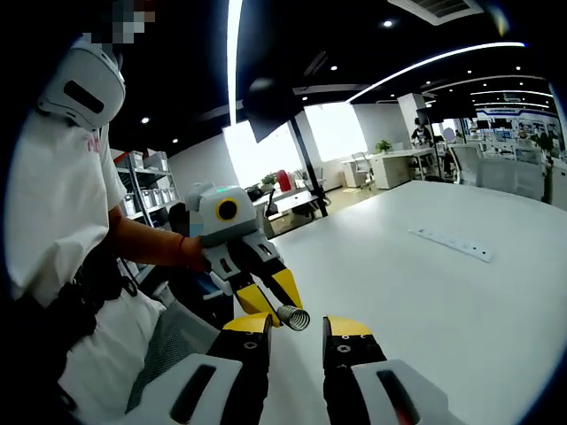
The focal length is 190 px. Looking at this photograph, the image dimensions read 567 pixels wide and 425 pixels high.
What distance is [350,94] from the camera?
13.469 feet

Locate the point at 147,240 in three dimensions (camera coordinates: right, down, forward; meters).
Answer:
(-0.254, 0.024, 0.261)

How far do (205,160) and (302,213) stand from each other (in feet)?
8.972

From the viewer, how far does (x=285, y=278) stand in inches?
7.16

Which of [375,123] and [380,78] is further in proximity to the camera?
[375,123]

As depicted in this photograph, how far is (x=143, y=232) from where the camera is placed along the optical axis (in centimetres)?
26.3

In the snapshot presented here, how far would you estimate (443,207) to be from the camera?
0.567 meters

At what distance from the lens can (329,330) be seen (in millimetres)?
88

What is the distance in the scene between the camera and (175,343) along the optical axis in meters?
0.235

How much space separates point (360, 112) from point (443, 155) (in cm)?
260.3

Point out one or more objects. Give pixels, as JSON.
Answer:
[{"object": "white shirt", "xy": [61, 204]}]

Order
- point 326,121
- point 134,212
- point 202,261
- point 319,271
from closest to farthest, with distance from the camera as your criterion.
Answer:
1. point 202,261
2. point 319,271
3. point 134,212
4. point 326,121

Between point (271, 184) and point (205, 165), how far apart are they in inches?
73.96

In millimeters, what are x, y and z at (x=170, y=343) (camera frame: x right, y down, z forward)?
(-205, 200, 224)

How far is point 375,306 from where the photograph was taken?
32.0 centimetres

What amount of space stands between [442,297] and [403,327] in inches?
4.17

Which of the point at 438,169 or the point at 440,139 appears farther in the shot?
the point at 438,169

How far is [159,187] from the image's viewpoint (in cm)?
260.6
